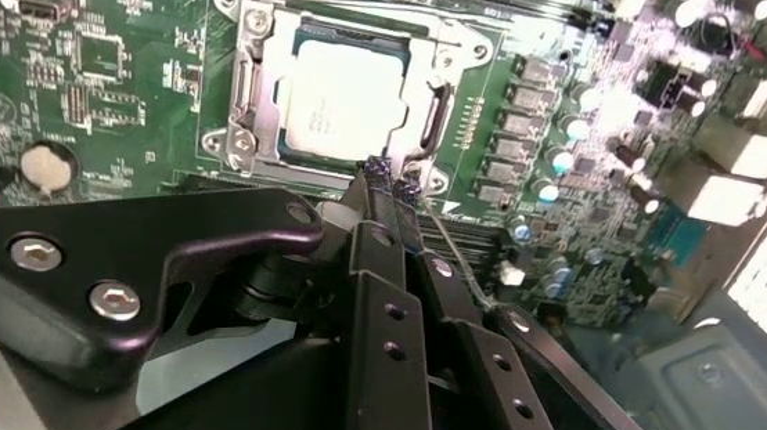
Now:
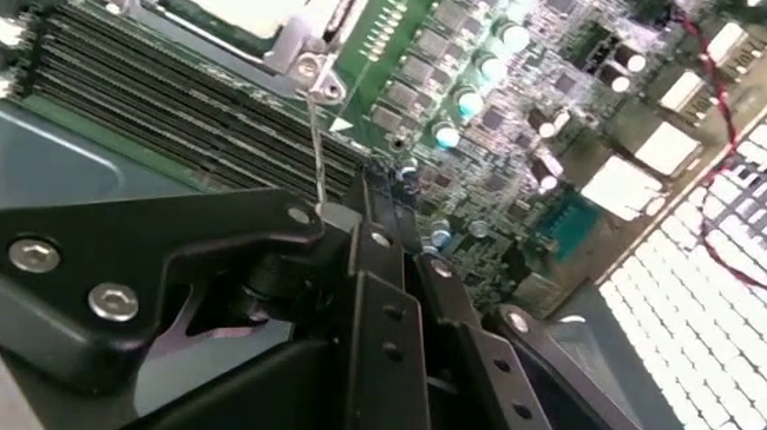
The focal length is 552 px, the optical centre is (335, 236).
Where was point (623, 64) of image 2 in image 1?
[696, 90]
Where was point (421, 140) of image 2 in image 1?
[523, 198]
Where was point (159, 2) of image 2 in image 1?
[280, 158]
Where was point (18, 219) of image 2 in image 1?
on the gripper
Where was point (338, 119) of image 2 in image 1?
[447, 202]
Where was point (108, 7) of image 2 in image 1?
[240, 173]
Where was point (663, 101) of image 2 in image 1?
[745, 113]
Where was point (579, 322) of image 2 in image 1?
[714, 325]
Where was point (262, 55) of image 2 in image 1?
hidden
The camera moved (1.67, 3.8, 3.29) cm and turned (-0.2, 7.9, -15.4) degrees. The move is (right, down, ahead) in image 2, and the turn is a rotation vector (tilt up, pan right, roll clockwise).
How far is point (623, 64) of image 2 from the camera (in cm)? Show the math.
Same point in image 1: (696, 90)
Lens distortion: small
Corrected for the turn = (696, 90) rotated by (0.2, -7.9, 15.4) degrees = (620, 183)
Parallax in y = 183 - 64 = 119 px
Pixels from centre = 183 - 236 = -53 px
Depth = (focal length × move down - pixels from centre × move ahead) / parallax = (552 × 3.8 - (-53) × 3.29) / 119 = (2097.6 - (-174.37)) / 119 = 2271.97 / 119 = 19.1 cm
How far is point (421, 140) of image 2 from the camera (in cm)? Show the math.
Same point in image 1: (523, 198)
Lens distortion: small
Corrected for the turn = (523, 198) rotated by (0.2, -7.9, 15.4) degrees = (446, 237)
Parallax in y = 237 - 140 = 97 px
Pixels from centre = 237 - 236 = 1 px
Depth = (focal length × move down - pixels from centre × move ahead) / parallax = (552 × 3.8 - 1 × 3.29) / 97 = (2097.6 - 3.29) / 97 = 2094.31 / 97 = 21.6 cm
